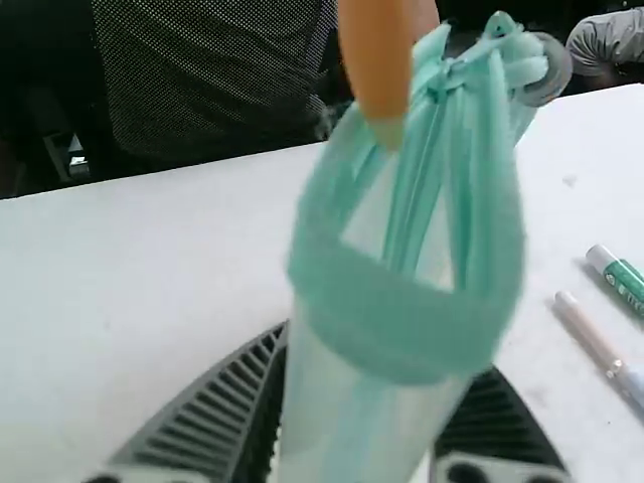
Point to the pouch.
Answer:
(403,321)

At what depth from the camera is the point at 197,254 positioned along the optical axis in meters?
0.37

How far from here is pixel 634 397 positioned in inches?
10.50

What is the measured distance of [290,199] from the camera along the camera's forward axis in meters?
0.43

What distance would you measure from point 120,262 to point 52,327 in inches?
2.75

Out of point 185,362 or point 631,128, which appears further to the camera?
point 631,128

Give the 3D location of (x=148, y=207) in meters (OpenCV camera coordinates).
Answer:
(-0.160, -0.033, 0.419)

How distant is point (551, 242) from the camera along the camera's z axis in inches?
14.79

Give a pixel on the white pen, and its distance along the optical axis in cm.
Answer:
(591, 334), 29.9 cm

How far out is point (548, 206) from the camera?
0.41 metres

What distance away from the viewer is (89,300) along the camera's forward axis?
13.04 inches

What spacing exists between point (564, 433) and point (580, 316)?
0.09 m

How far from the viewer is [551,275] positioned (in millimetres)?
345

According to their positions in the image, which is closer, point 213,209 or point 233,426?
point 233,426

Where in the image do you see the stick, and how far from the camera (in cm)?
[619, 279], 31.9 cm

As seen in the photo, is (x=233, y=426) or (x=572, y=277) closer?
(x=233, y=426)

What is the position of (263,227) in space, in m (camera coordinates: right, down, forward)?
(-0.052, -0.014, 0.395)

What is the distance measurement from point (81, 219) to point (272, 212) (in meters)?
0.17

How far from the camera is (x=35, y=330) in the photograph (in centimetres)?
31.0

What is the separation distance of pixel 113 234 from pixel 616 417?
384 mm
